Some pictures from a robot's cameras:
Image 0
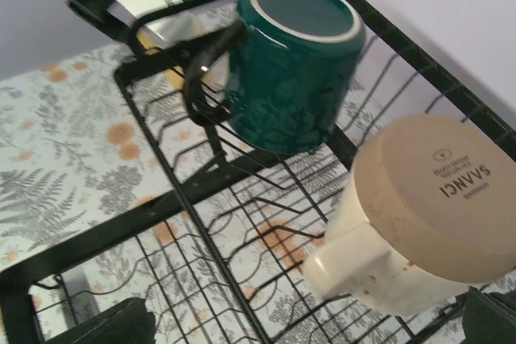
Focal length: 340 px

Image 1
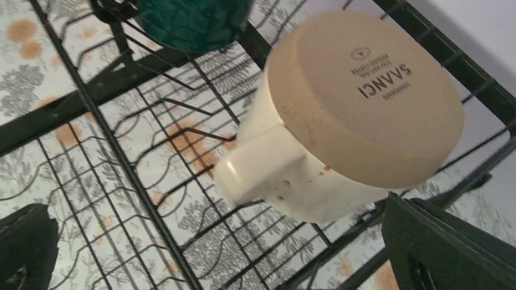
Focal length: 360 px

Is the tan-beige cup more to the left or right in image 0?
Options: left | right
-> right
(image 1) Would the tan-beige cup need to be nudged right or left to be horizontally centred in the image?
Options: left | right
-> left
